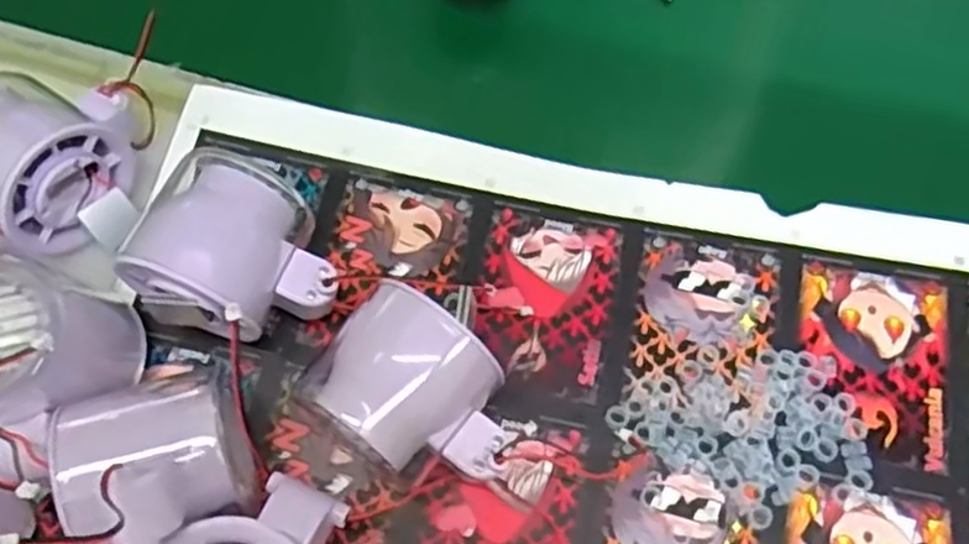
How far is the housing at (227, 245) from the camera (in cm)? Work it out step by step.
Edge pixels: (115, 270), (335, 270)
Real size ≈ 8.8 cm
Size in the image = 335 − 115 = 220 px
Focal length ≈ 840 px
Depth = focal length × real size / size in the image = 840 × 8.8 / 220 = 33.6 cm
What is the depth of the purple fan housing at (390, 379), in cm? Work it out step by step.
Edge pixels: (329, 343), (497, 473)
Real size ≈ 7.7 cm
Size in the image = √((497 − 329)² + (473 − 343)²) = 212 px
Depth = focal length × real size / size in the image = 840 × 7.7 / 212 = 30.5 cm
